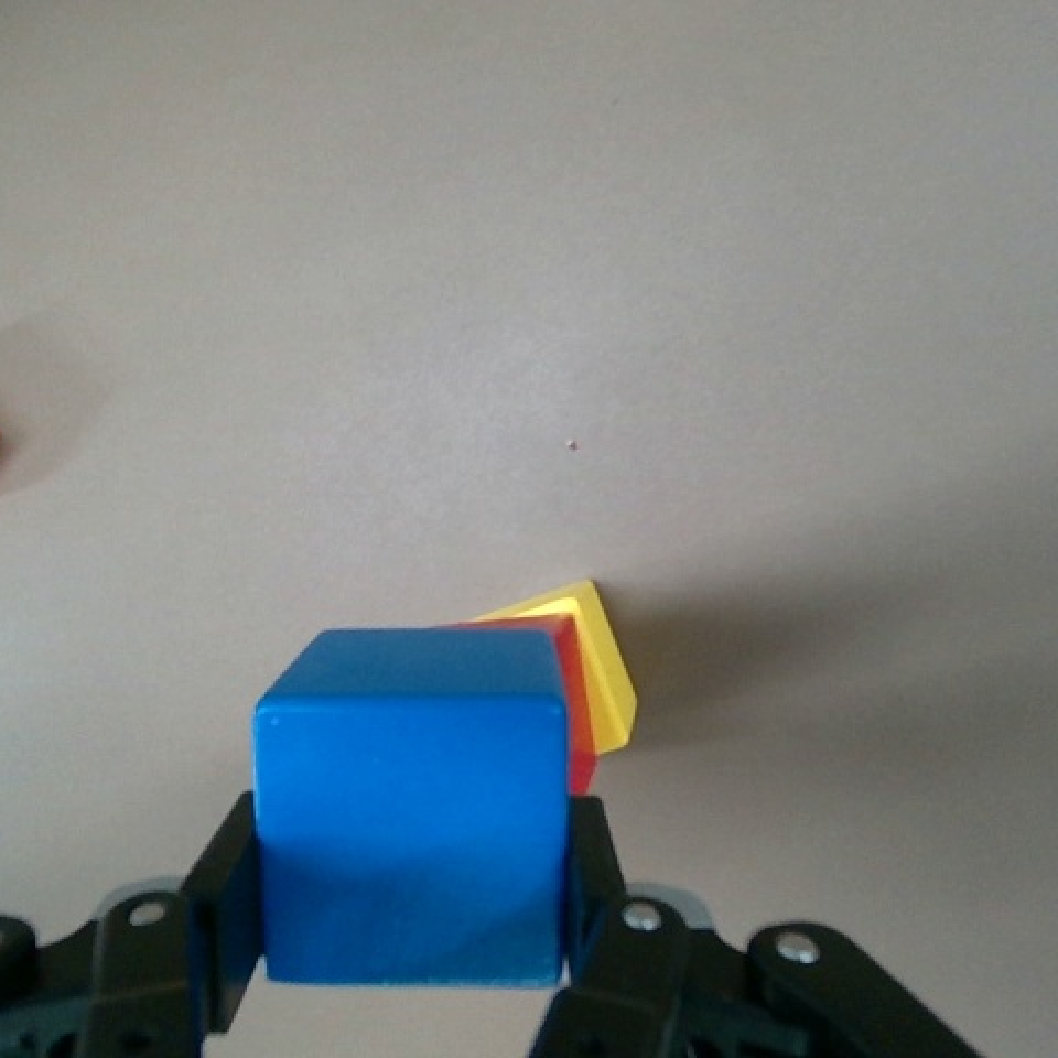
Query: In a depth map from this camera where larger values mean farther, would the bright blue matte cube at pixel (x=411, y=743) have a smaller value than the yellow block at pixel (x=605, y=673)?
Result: yes
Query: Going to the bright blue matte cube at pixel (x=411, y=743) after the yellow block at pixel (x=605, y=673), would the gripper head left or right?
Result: left
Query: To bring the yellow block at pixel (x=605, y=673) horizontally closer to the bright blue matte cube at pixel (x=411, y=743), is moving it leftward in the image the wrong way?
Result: no
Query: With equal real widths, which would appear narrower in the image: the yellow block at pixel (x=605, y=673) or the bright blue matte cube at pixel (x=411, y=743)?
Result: the yellow block
